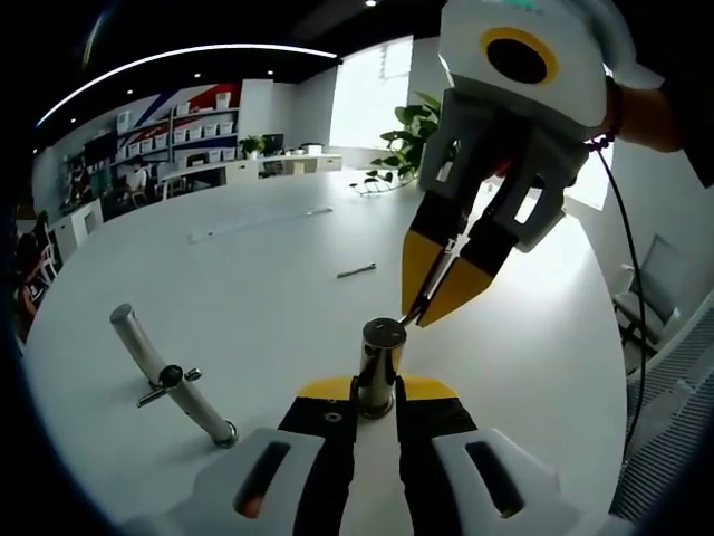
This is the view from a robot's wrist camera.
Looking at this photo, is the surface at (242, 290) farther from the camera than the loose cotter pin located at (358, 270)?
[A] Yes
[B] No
[B]
